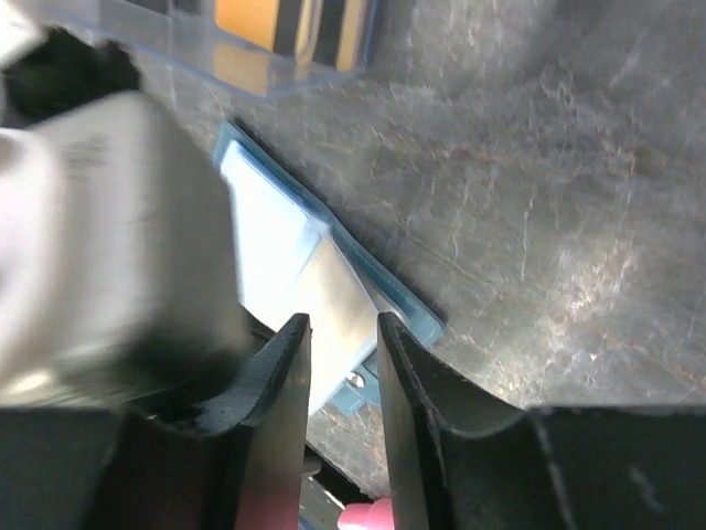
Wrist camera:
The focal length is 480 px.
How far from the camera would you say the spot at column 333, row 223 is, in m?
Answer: I'd estimate 0.244 metres.
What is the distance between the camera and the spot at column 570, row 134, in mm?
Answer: It's about 169 millimetres away.
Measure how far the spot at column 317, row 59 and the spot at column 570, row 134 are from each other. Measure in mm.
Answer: Looks like 112 millimetres.
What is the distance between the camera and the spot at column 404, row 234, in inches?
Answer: About 8.9 inches from the camera.
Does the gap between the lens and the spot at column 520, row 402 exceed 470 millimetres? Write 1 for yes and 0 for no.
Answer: 0
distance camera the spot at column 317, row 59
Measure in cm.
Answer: I'd estimate 21.2 centimetres.
